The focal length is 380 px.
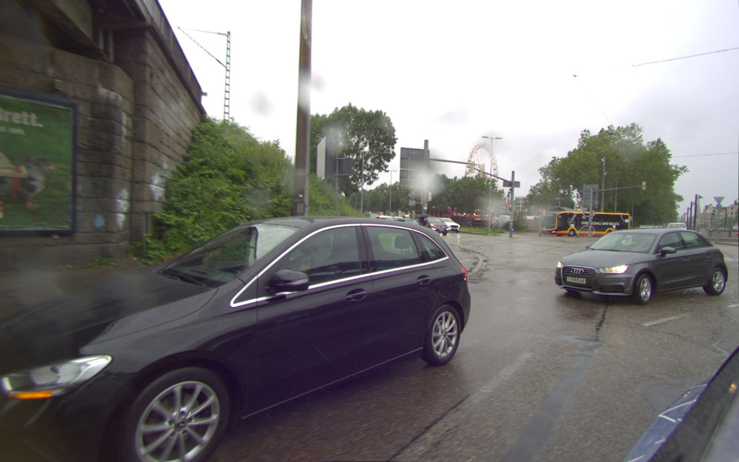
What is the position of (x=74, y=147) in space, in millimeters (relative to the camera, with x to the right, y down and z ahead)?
(-6380, -1678, 8417)

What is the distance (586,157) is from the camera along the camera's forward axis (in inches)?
2252

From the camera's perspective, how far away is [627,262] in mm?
7208

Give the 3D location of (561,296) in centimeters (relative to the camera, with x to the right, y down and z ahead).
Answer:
(408, 139, 791)

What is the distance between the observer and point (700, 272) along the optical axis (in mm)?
7837

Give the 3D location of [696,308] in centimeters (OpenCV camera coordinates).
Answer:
(578, 138, 664)

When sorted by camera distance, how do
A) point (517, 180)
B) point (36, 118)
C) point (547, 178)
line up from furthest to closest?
point (547, 178) > point (517, 180) > point (36, 118)

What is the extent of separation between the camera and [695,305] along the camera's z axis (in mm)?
6933

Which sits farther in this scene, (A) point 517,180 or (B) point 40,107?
(A) point 517,180

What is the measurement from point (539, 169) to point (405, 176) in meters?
48.4

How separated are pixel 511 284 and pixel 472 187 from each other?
54.0 m

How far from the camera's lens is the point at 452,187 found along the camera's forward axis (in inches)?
2517

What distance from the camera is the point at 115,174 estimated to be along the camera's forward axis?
9144 mm

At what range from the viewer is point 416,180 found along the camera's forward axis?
2527 centimetres

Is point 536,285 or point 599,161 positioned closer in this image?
point 536,285

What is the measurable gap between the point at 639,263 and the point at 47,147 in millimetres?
12141

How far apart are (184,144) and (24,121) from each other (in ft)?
24.8

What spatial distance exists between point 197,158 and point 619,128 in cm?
6854

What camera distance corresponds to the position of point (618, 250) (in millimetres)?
7684

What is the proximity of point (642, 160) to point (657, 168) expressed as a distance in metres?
4.02

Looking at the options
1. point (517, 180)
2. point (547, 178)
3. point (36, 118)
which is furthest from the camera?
point (547, 178)

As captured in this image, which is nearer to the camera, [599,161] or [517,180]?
[517,180]

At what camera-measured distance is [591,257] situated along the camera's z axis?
7658mm
